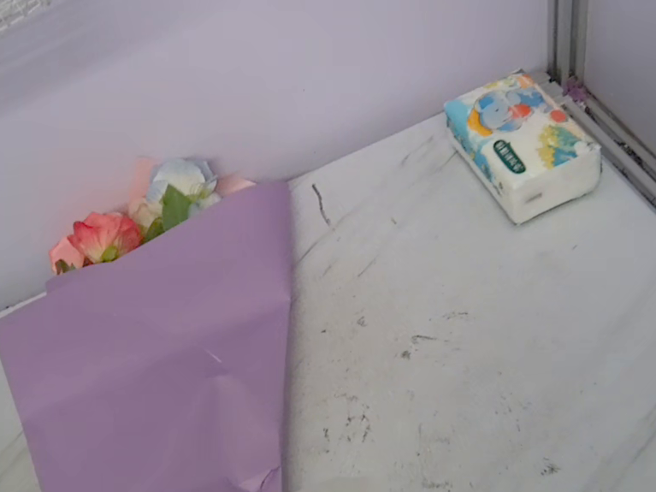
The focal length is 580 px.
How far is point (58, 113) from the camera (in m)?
0.587
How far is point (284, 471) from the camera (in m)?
0.480
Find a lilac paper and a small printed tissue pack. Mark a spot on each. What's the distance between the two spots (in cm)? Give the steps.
Lilac paper: pixel (147, 353), depth: about 51.2 cm
Small printed tissue pack: pixel (534, 157), depth: about 51.6 cm
Gap in the image plane: about 38.2 cm
Depth gap = 51.6 - 51.2 = 0.4 cm
Distance = sqrt(gap in the image plane^2 + depth gap^2) = sqrt(38.2^2 + 0.4^2) = 38.2 cm
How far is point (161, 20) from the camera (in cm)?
55.5
